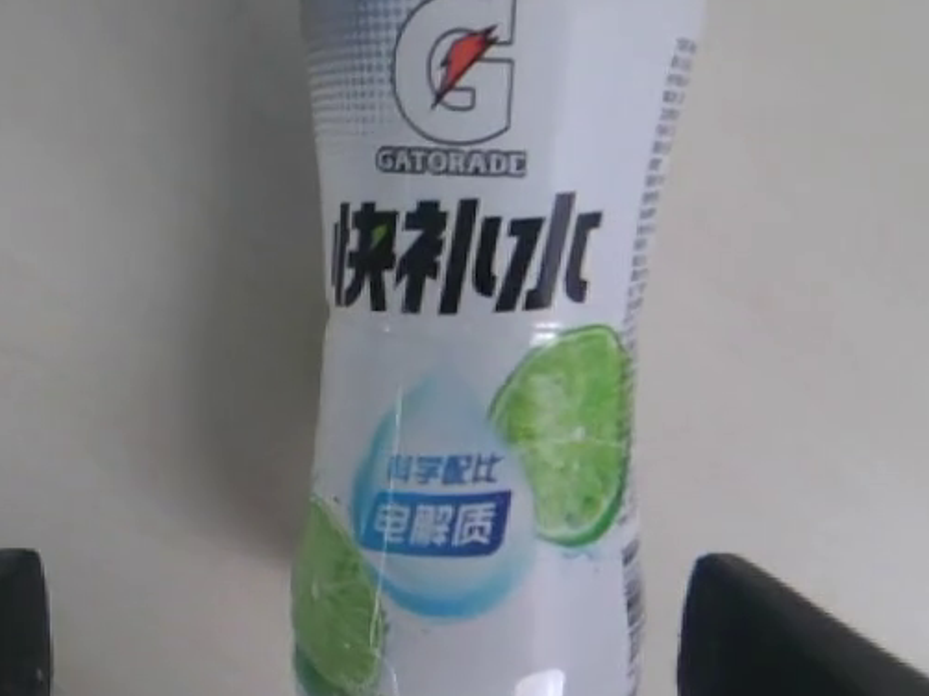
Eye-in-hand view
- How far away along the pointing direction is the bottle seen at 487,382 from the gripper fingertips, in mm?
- 35 millimeters
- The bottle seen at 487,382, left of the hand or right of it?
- Right
